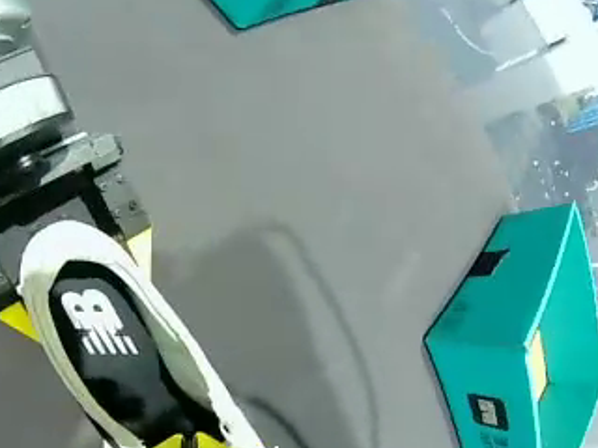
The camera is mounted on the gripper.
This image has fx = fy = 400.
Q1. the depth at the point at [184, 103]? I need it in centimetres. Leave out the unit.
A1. 34.0

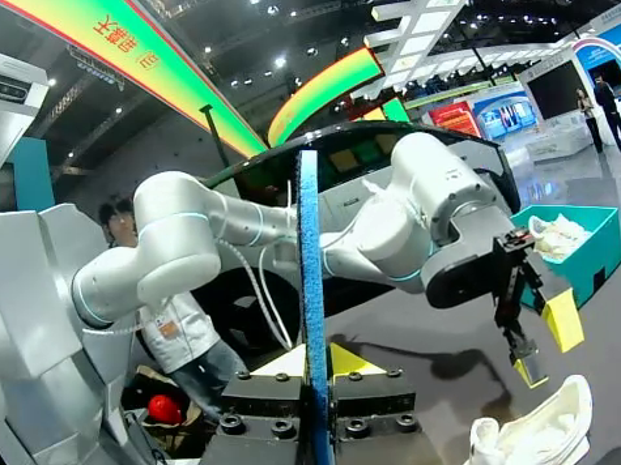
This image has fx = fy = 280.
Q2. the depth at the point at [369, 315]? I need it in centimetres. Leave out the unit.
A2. 89.3

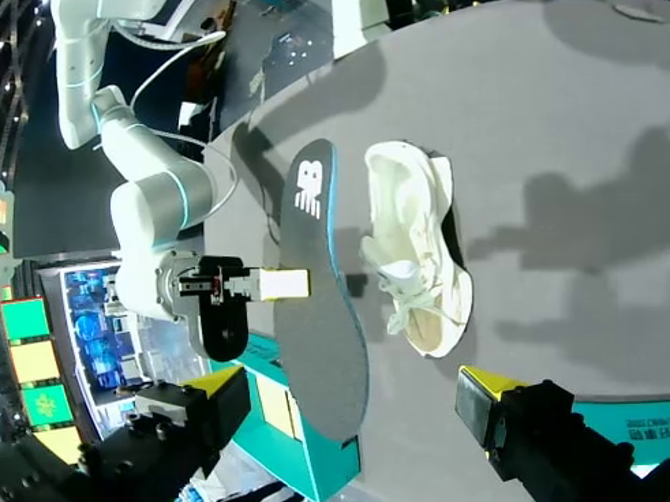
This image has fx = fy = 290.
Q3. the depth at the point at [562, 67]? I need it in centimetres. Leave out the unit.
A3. 24.1

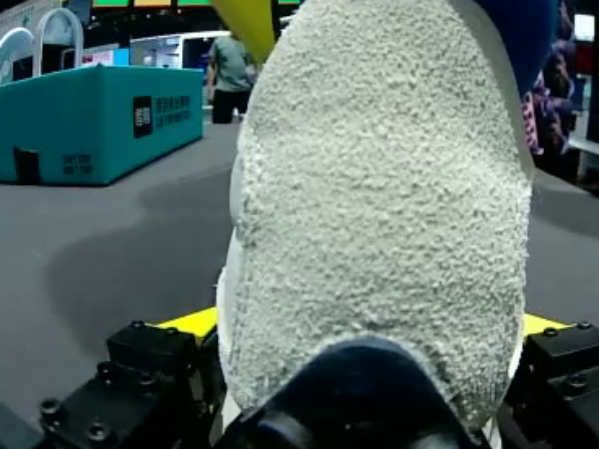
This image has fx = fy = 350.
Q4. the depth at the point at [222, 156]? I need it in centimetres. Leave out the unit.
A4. 52.4

